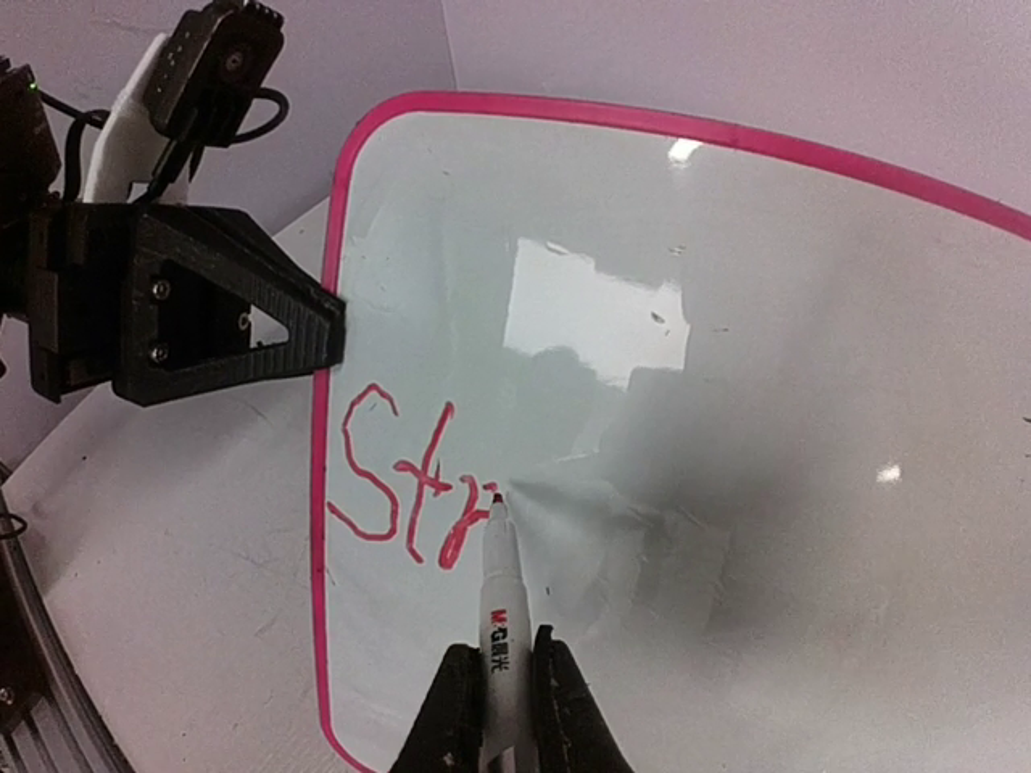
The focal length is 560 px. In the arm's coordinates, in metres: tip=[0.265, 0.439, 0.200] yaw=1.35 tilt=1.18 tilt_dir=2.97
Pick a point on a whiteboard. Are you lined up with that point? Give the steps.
Whiteboard: pixel (741, 387)
Going straight down, the gripper lands at: (558, 741)
Gap right in the image ≈ 0.056 m
Gap up in the image ≈ 0.060 m
Image right, in the arm's axes = (cos(yaw), sin(yaw)) = (cos(1.35), sin(1.35)) = (0.219, 0.976)
Image up, in the arm's axes = (-sin(yaw), cos(yaw)) = (-0.976, 0.219)
Move = gap right × image right + gap up × image up = 0.056 × (0.219, 0.976) + 0.060 × (-0.976, 0.219) = (-0.046, 0.068) m
Goal = tip + move = (0.265, 0.439) + (-0.046, 0.068) = (0.219, 0.507) m
Distance to move = √((-0.046)² + 0.068²) = 0.082 m
Lined up (within 0.02 m)? 0.082 ≥ 0.02, so no
